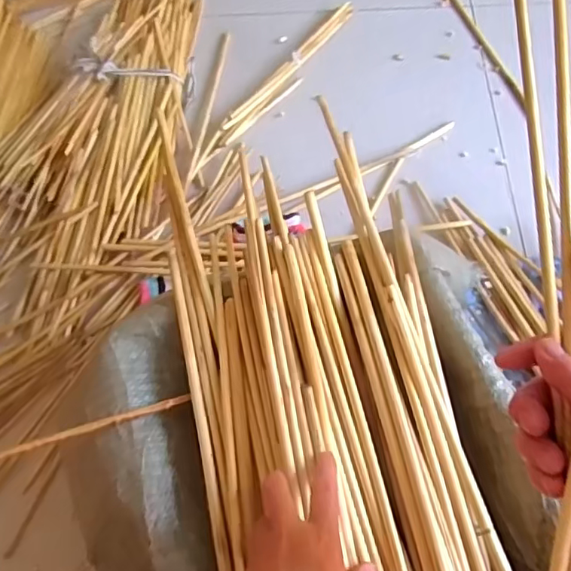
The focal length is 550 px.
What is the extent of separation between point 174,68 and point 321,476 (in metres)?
0.940

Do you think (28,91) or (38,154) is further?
(28,91)

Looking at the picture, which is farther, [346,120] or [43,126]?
[346,120]

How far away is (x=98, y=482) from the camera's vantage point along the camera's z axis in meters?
0.503

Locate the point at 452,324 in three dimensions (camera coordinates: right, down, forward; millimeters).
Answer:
(158, 37, 515)

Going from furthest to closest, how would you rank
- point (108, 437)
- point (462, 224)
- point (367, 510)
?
point (462, 224), point (108, 437), point (367, 510)

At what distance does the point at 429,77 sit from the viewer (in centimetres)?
111.0

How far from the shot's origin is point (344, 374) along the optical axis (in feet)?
1.599

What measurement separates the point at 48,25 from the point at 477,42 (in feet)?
3.074

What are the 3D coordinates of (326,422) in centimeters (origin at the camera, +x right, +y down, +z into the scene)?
(3.5, 11.6, 46.1)

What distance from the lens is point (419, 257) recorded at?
55.0 cm

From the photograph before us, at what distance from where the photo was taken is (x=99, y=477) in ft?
1.636

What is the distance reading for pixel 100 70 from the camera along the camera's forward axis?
3.424 ft

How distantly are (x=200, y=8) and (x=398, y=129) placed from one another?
514 millimetres

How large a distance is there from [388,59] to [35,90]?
2.393 ft

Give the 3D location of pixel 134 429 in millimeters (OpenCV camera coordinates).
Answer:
(-135, 129, 490)

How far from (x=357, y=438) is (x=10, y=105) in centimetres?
100.8

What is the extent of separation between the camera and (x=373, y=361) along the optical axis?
492 millimetres

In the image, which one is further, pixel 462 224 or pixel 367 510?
pixel 462 224

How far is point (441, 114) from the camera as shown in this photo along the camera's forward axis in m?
1.120

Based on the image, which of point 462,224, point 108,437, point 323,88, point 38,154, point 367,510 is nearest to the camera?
point 367,510

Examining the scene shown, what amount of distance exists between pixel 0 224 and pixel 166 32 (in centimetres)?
51.2

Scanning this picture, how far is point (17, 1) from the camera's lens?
1.241 m
